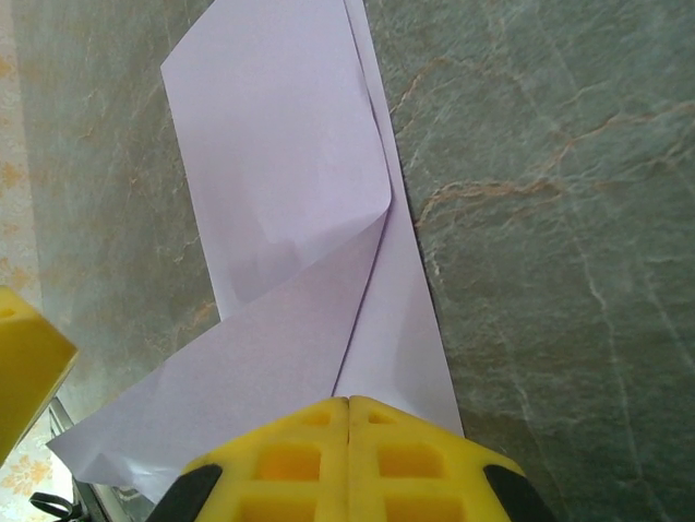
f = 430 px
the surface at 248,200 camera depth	14.7 cm
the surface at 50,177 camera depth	44.2 cm
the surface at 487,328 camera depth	8.3 cm
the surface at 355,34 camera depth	10.2 cm
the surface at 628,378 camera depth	6.5 cm
